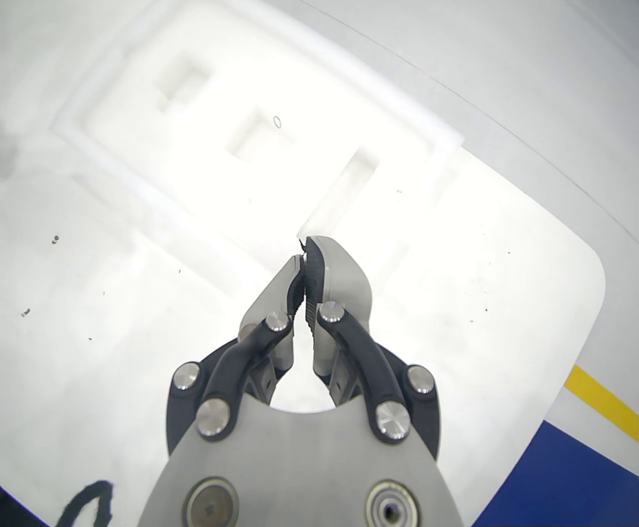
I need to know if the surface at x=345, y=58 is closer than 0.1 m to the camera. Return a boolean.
False
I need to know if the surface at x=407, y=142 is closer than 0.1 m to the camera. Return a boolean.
False
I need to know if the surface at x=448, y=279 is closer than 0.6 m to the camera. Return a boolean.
True
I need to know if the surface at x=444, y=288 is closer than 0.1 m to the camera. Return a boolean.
False
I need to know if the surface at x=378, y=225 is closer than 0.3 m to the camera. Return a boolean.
True
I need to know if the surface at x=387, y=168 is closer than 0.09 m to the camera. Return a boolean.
False
